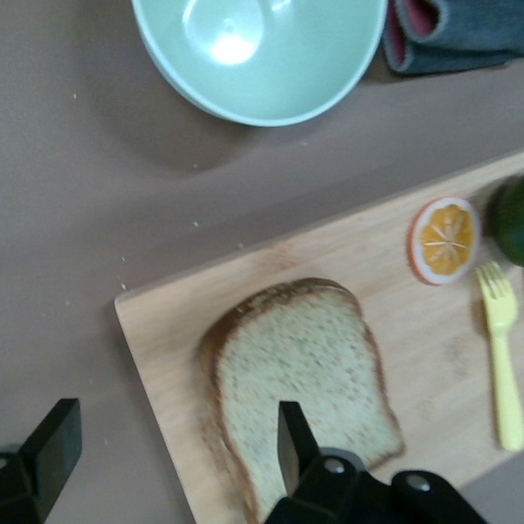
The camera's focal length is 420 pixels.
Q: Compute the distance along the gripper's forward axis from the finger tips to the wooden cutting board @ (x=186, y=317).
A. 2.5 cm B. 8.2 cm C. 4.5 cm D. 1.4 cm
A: B.
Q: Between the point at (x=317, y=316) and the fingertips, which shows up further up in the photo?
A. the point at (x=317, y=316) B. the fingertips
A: A.
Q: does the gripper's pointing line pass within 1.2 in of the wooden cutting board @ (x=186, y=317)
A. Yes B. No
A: A.
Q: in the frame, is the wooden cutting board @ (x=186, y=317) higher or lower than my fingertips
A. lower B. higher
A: B.
